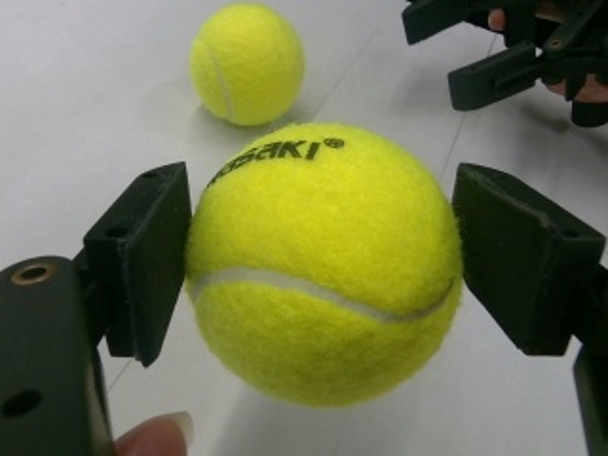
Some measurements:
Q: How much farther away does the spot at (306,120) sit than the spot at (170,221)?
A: 18.3 cm
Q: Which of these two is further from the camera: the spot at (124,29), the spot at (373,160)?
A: the spot at (124,29)
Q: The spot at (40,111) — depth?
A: 24.1 cm
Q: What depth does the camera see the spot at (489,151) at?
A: 28.8 cm
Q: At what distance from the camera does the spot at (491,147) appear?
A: 29.1 cm
